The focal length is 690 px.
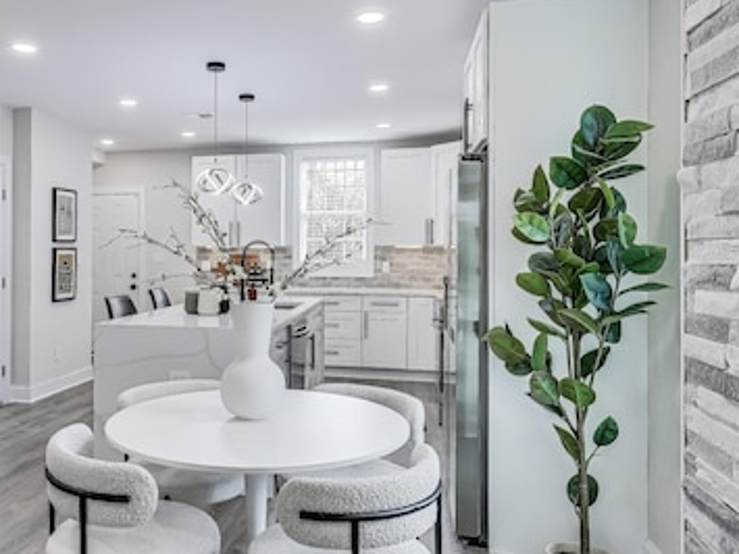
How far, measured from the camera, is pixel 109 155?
317 inches

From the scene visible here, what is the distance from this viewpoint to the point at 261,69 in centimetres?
469

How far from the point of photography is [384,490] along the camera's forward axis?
65.7 inches

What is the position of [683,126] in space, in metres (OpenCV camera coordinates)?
(0.53, -0.26, 1.31)

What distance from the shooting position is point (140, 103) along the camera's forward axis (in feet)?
18.0

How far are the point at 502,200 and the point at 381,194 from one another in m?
4.54

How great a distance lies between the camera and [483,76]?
3.16 metres

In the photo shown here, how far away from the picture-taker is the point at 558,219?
2.60 metres

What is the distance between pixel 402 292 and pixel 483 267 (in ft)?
13.8

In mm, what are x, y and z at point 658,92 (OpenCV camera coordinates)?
(1077, -693, 2868)

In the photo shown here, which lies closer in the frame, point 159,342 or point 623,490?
point 623,490

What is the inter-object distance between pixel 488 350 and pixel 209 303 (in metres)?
2.02

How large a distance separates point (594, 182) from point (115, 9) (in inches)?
97.8

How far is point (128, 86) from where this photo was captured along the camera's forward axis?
4.97 m

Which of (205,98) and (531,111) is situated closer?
(531,111)

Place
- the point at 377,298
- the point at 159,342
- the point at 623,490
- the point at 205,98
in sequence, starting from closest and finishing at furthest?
the point at 623,490 → the point at 159,342 → the point at 205,98 → the point at 377,298

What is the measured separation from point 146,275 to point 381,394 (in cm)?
587

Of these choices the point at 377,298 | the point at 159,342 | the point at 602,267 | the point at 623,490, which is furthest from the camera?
the point at 377,298

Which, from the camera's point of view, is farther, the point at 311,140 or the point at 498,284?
the point at 311,140

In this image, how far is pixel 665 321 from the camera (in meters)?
2.79

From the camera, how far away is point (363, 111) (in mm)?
6145

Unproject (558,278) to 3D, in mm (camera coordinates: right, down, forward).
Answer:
(645, 9, 2536)

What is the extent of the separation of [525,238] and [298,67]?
8.67ft
